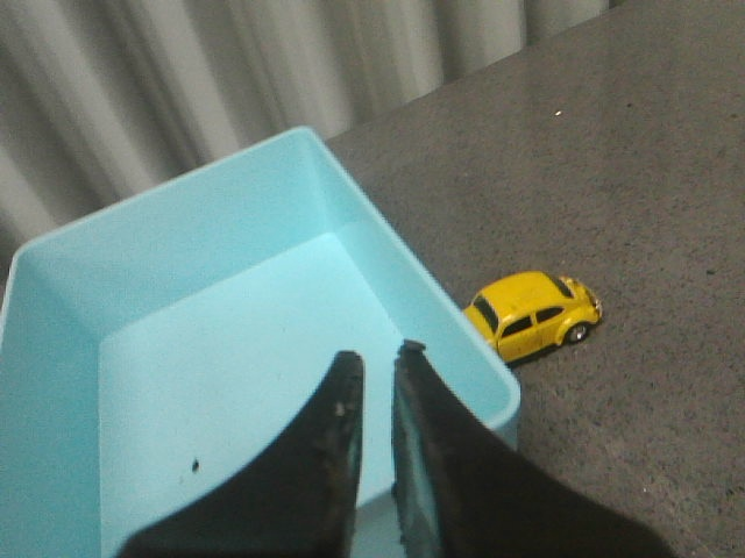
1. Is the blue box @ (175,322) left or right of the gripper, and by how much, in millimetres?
Just about 157mm left.
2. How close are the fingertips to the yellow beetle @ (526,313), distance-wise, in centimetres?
The yellow beetle @ (526,313) is 24.6cm away.
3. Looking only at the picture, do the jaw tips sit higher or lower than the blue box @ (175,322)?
The jaw tips are lower in the picture.
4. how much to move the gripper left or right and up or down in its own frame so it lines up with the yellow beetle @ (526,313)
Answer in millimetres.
You'd move 95mm right and 81mm down.
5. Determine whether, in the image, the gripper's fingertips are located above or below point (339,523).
The gripper's fingertips appear above point (339,523) in the image.
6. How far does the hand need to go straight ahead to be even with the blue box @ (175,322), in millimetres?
Roughly 325mm.
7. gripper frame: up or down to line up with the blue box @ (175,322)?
You'd move down.
